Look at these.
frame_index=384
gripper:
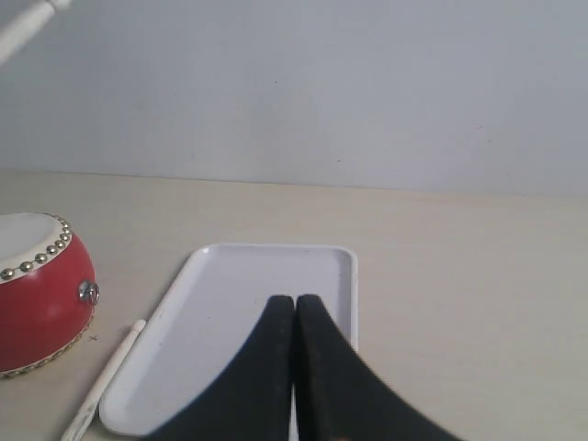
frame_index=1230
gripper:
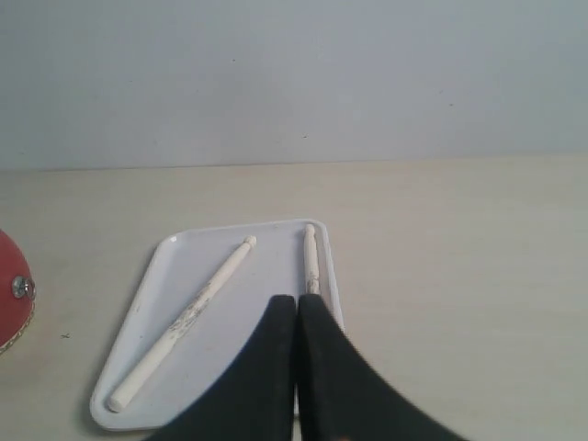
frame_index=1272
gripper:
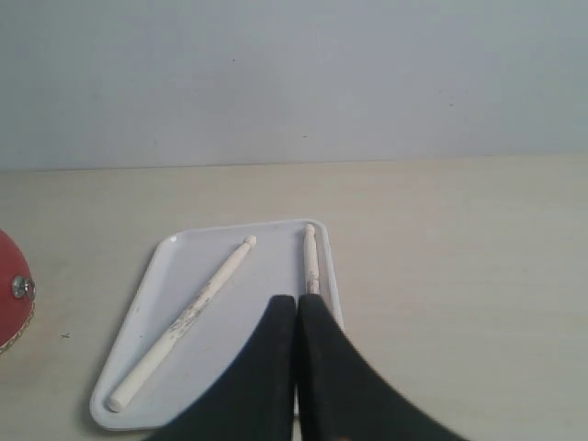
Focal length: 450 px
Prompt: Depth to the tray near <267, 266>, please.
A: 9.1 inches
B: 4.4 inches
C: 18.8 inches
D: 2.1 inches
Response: C: 18.8 inches

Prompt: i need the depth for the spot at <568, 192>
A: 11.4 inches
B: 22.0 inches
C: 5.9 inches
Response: B: 22.0 inches

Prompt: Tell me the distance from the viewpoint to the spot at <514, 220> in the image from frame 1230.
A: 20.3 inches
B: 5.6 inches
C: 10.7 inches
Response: A: 20.3 inches

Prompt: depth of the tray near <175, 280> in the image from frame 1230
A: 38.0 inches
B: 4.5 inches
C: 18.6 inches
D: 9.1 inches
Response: C: 18.6 inches

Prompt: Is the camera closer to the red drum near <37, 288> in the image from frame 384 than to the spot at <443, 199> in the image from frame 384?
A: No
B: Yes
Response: B: Yes

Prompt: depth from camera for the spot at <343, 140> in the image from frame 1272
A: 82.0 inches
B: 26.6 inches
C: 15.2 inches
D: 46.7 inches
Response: B: 26.6 inches

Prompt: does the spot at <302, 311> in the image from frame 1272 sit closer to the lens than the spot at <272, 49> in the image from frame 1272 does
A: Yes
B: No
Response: A: Yes

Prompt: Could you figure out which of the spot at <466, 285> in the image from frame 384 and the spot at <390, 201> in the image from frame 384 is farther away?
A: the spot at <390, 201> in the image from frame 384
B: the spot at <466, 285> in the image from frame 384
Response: A: the spot at <390, 201> in the image from frame 384

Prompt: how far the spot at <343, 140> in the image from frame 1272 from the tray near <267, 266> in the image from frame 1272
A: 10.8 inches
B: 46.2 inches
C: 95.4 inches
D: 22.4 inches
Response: A: 10.8 inches

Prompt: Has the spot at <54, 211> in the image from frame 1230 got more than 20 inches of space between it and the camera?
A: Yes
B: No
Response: A: Yes

